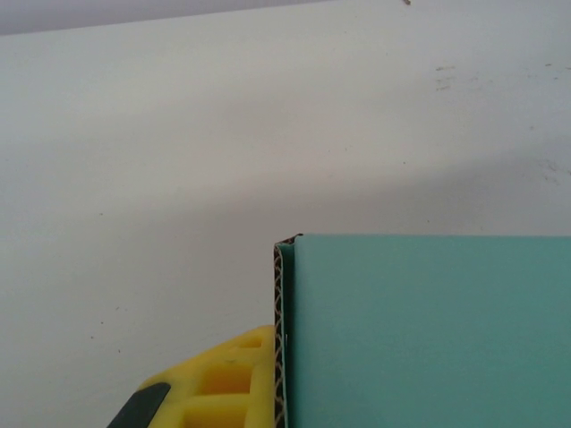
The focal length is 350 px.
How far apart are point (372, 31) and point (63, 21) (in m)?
0.301

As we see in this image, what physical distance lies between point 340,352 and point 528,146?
312 millimetres

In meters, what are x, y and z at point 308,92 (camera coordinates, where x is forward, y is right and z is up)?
(0.308, 0.020, 0.106)

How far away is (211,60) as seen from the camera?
31.7 centimetres

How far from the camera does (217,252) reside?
22.2 cm

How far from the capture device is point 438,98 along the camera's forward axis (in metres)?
0.320

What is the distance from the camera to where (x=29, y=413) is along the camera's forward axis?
16.9cm

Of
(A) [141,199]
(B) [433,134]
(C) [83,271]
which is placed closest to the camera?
(C) [83,271]

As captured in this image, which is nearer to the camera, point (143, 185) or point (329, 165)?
point (143, 185)

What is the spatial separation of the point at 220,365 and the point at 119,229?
0.595ft

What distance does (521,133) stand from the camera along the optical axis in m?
0.304

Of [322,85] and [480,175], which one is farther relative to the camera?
[322,85]

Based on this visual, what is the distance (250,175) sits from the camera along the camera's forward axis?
0.839 feet

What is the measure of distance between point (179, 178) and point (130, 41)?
0.166 m

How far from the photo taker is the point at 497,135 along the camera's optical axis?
300 mm

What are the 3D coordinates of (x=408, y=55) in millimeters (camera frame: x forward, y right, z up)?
(350, 123, 159)

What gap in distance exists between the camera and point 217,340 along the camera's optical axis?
19.4 centimetres

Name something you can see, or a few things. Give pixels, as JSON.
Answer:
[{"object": "upright teal panel", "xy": [429, 331]}]
